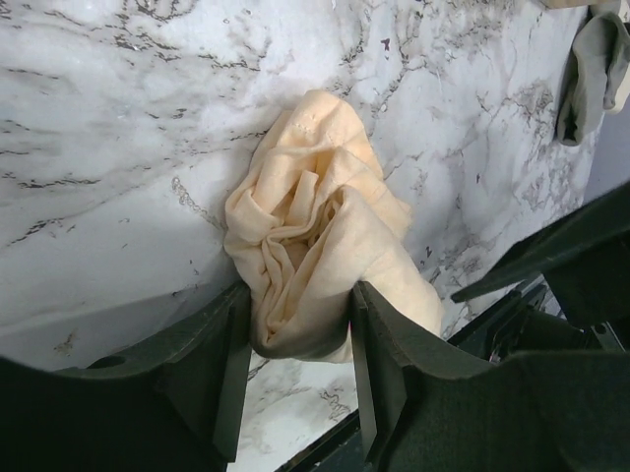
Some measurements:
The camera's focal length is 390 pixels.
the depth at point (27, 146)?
Its depth is about 9.2 cm.
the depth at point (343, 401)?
Its depth is about 23.0 cm.
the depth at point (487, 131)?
Its depth is about 28.6 cm.
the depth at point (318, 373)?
Its depth is about 20.5 cm.
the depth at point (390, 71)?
Its depth is about 18.5 cm.
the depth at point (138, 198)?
Its depth is about 11.4 cm.
